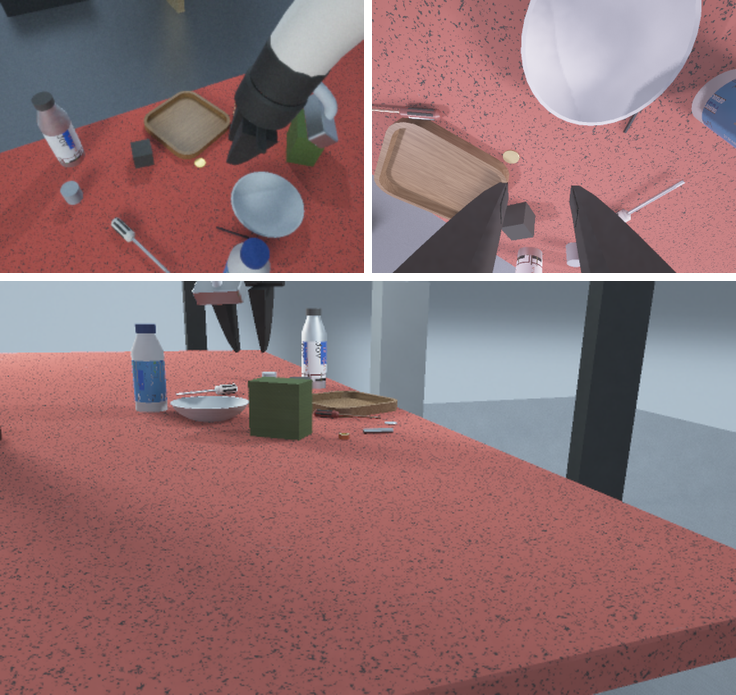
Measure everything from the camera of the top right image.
**Question:** Using the camera on my hand, how far up or down is the cube from where I point?
**Answer:** To bring the jaws onto the cube vertically in the wrist view, the gripper should travel 115 millimetres down.

**Question:** hmm, the tray... left of my hand or right?
**Answer:** Relative to my fingers, the tray is on my left.

**Question:** Is the coin at (511, 156) on the left or right of the gripper as seen in the photo?
**Answer:** The side of the gripper that the coin at (511, 156) is on is the left.

**Question:** aligned with the bowl within 40 millimetres? Answer yes or no.
**Answer:** No

**Question:** Looking at this frame, should the TCP go left to align with the cube? Answer yes or no.
**Answer:** Yes

**Question:** I need to center on the cap at (572, 254). Shift left or right?
**Answer:** To reach the cap at (572, 254), the hand has to go right.

**Question:** What's the lateral misalignment of the screwdriver at (405, 111) relative to the jaws?
**Answer:** The TCP must translate sideways to align with the screwdriver at (405, 111), by 132 millimetres to the left.

**Question:** If I want the jaws centered on the cap at (572, 254) vertically in the wrist view, how far up or down do I go?
**Answer:** In the gripper's own frame, the cap at (572, 254)'s up/down displacement from the approach line is 218 millimetres down.

